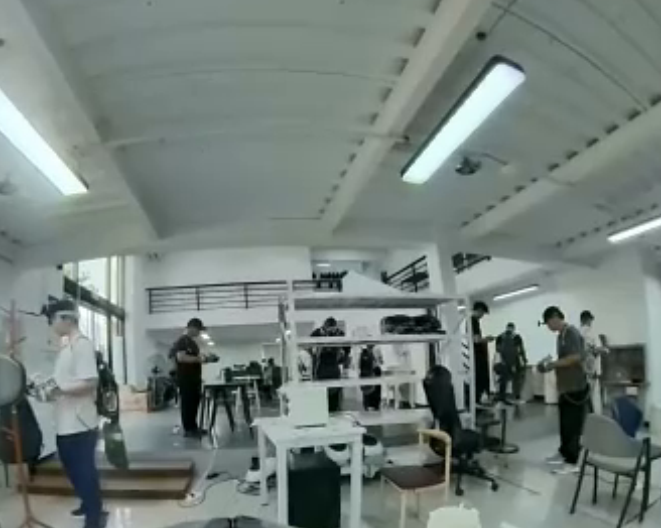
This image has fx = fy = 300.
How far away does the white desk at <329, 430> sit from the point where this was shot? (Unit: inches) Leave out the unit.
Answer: 69.2
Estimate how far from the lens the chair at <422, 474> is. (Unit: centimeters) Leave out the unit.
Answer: 176.5
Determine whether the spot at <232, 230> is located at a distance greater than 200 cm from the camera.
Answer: yes
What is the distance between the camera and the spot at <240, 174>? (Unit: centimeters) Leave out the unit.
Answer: 271.5
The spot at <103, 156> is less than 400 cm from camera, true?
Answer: yes
